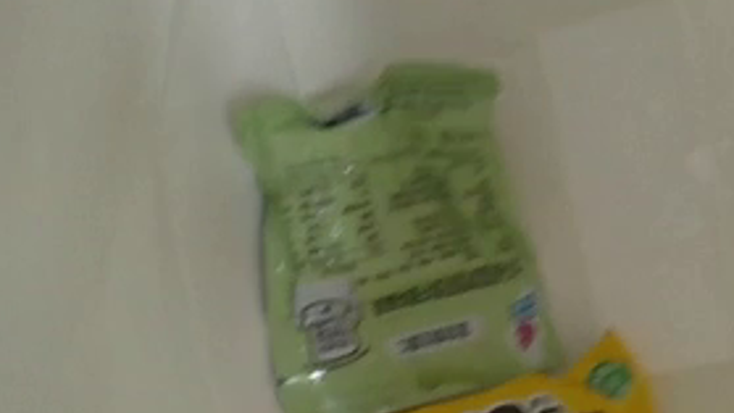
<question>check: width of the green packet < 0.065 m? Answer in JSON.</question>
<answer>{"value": false}</answer>
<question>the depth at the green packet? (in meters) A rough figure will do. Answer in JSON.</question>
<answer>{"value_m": 0.33}</answer>
